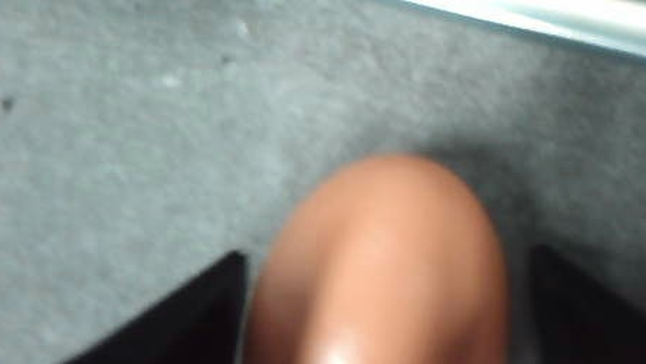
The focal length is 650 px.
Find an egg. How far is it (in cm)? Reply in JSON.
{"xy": [379, 317], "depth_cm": 9.0}
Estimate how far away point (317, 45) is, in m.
0.149
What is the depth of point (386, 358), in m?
0.087
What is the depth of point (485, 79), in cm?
13.9
